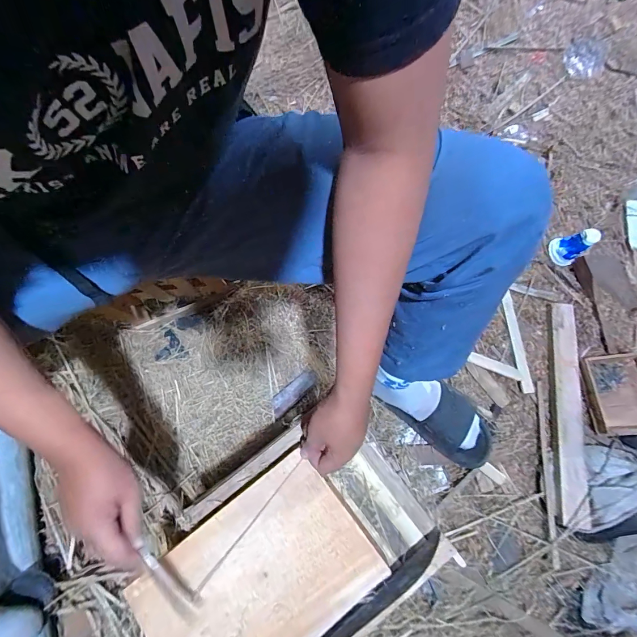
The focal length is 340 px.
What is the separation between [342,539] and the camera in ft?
1.435

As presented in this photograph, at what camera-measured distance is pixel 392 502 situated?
1.595 ft

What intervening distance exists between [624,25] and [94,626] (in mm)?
1884

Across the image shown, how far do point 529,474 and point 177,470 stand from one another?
73.4 centimetres

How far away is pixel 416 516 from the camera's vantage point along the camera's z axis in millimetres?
481

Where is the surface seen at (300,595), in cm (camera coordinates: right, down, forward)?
(-2.2, 34.6, 42.3)

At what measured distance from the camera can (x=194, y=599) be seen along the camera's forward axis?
42.1 centimetres

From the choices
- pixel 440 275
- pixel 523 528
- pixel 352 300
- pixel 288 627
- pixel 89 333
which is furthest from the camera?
pixel 89 333

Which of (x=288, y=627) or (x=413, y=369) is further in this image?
(x=413, y=369)

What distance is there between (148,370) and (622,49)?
1.476m

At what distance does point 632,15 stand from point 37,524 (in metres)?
1.901

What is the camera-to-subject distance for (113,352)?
759 mm

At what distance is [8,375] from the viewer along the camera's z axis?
1.131 feet

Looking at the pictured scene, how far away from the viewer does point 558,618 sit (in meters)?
0.656

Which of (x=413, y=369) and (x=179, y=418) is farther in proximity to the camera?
(x=179, y=418)

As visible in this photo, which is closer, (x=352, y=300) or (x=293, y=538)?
(x=352, y=300)

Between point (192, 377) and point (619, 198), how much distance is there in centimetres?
114.2

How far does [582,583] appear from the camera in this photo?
25.49 inches

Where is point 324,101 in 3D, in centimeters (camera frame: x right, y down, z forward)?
(1.6, -57.8, 90.5)

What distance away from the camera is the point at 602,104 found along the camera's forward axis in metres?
0.869

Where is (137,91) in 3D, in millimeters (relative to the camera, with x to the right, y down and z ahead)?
(-92, -116, 173)

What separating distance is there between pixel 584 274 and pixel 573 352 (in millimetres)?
199

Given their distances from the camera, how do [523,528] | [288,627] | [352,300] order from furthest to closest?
[523,528]
[288,627]
[352,300]
